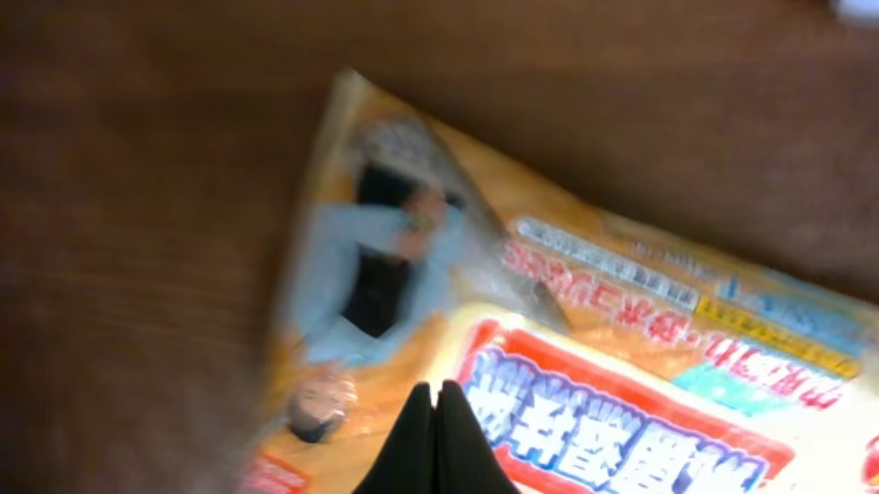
1. what sideways move puts the gripper in line with the cream snack bag seen at (664, 371), in centimetres? Just the number. Use signs: + is right.
7.0
2. How far past the fingertips, in the pointing direction, is the cream snack bag seen at (664, 371), in centimetres? Just the number.
3.5
